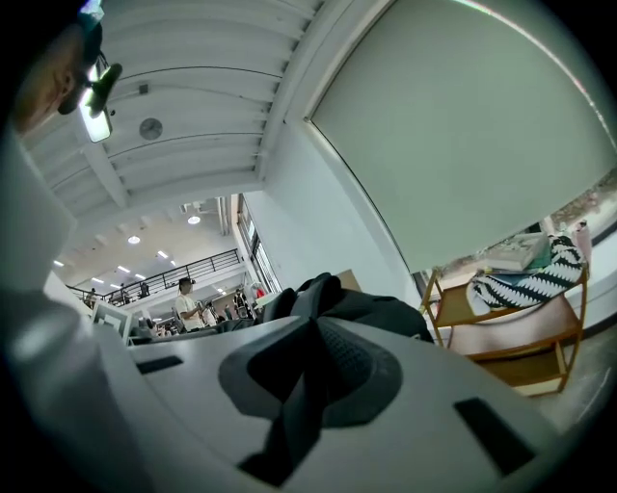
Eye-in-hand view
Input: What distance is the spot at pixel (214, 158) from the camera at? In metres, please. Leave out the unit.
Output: 1.516
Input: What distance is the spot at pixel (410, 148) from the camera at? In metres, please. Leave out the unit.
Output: 0.749
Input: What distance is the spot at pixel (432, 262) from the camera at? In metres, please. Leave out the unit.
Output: 0.855
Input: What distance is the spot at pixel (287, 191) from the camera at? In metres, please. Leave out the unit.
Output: 1.701
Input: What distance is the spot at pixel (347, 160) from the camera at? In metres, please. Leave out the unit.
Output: 1.166
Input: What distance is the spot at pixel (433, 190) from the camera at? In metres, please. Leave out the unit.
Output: 0.730
